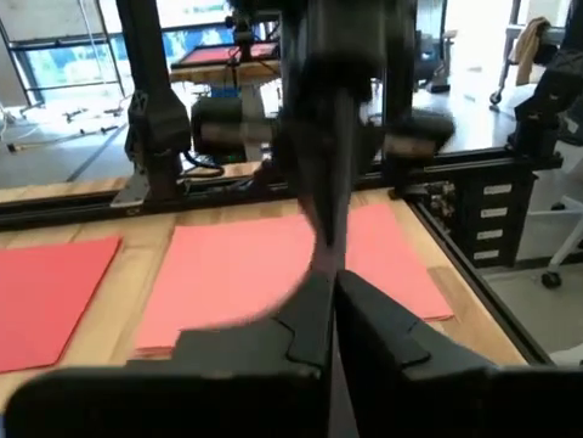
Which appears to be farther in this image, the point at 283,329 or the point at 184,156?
the point at 184,156

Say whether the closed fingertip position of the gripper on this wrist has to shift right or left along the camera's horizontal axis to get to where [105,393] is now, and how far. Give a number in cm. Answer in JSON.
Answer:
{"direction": "left", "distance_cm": 2.9}

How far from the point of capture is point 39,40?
423.0 cm

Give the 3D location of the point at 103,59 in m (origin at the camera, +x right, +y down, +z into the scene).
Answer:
(-2.080, -1.771, 4.394)

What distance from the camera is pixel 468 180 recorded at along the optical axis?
2.066 feet

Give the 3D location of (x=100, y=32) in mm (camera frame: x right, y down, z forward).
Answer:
(-2063, -2011, 4273)

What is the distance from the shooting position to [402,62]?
20.84 inches

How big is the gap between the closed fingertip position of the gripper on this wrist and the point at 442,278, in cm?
34.7

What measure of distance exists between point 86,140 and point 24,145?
63.1cm

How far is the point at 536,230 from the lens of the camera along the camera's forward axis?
188.1cm

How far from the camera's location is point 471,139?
9.662 feet

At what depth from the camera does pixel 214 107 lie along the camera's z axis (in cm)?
25.7

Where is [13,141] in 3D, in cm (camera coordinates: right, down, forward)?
(-280.9, -78.0, 401.5)

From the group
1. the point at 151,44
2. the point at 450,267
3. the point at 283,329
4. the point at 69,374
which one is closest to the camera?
the point at 69,374

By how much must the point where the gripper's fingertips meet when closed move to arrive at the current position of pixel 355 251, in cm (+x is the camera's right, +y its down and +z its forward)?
(6.5, 1.9, 36.8)

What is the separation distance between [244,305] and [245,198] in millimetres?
243

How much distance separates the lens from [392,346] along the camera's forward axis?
64mm

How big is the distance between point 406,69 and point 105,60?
473.3 cm

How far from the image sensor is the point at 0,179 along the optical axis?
10.414 feet

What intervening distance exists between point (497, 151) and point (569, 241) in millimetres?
1297

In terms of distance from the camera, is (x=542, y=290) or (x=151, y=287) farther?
(x=542, y=290)

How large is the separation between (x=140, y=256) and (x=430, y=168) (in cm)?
45.5

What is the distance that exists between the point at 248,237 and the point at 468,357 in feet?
1.564

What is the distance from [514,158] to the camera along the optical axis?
63.5 centimetres

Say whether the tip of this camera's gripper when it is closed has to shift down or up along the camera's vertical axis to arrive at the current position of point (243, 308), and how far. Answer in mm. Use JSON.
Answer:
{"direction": "down", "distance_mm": 72}

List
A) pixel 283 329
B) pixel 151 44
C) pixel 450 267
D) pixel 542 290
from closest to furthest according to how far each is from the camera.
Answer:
pixel 283 329 → pixel 450 267 → pixel 151 44 → pixel 542 290
